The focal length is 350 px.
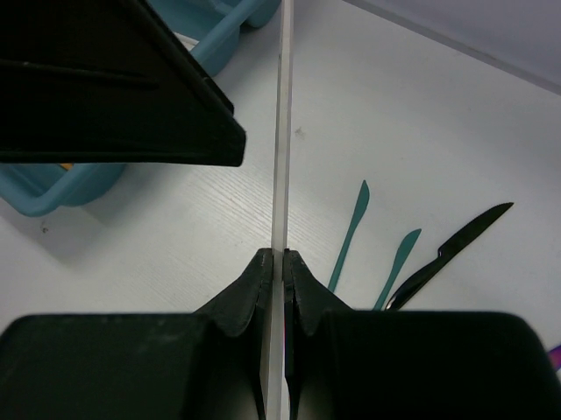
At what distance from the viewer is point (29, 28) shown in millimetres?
84

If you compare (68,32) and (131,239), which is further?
(131,239)

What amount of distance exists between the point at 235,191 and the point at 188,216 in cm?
6.8

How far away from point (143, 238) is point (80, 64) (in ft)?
1.192

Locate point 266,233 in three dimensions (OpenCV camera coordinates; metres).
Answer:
(-0.014, 0.030, 0.424)

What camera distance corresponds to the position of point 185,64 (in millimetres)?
100

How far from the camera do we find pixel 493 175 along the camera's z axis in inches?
17.28

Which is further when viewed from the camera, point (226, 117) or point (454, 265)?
point (454, 265)

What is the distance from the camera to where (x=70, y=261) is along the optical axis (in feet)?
1.381

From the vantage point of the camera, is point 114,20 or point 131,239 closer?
point 114,20

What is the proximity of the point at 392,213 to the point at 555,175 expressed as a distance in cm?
21.9

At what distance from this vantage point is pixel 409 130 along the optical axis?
1.538 feet

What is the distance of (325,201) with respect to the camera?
1.429ft

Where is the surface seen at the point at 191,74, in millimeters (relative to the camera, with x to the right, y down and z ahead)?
(-25, -40, 101)

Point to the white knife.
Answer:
(282, 131)

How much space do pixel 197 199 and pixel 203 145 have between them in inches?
13.39

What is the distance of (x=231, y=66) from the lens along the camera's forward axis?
0.522m

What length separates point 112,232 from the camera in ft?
1.419
